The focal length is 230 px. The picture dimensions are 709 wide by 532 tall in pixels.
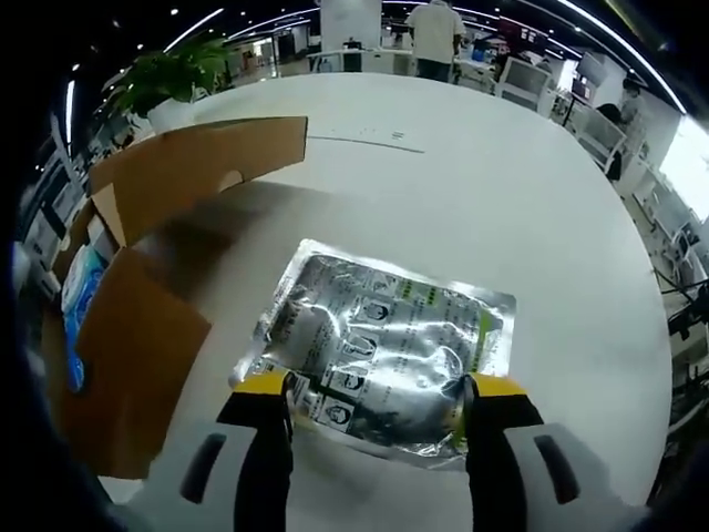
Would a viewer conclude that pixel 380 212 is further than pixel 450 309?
Yes

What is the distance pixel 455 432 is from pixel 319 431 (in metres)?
0.074

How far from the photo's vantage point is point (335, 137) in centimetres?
27.1

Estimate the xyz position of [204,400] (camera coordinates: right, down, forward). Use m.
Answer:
(-0.107, 0.082, 0.103)

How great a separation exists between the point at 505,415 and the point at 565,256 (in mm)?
182

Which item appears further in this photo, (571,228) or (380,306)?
(571,228)

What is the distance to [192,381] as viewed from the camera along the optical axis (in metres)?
0.108

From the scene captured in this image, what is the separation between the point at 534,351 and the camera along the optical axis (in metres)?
0.122

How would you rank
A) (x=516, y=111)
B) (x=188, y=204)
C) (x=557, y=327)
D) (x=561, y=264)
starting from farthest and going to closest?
(x=516, y=111) → (x=561, y=264) → (x=557, y=327) → (x=188, y=204)

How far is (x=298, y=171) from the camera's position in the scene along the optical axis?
225 millimetres

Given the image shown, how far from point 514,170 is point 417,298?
0.786 feet

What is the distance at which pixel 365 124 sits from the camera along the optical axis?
0.297 metres

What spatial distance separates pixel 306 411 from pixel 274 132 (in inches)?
6.80

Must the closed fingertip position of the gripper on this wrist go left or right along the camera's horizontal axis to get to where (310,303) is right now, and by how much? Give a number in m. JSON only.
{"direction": "left", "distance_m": 0.050}

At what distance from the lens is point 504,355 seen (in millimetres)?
123

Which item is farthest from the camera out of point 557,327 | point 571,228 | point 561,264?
point 571,228

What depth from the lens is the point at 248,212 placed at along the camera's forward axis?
19.1 cm

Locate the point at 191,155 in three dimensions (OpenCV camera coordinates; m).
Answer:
(-0.087, -0.056, 0.077)

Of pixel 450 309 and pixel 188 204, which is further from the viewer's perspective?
pixel 450 309

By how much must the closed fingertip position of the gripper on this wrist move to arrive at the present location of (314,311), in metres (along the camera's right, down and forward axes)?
(-0.047, -0.030, 0.012)

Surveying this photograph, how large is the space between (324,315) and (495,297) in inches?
4.53

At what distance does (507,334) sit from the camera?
130 millimetres

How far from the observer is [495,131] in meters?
0.322

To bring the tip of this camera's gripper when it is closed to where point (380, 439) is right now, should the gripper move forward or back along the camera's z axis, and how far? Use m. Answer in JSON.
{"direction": "back", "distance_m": 0.028}

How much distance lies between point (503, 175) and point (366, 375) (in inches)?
10.31

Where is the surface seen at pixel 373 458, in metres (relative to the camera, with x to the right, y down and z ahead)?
(0.001, 0.098, 0.093)

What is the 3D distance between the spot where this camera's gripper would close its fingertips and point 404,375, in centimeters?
1.1
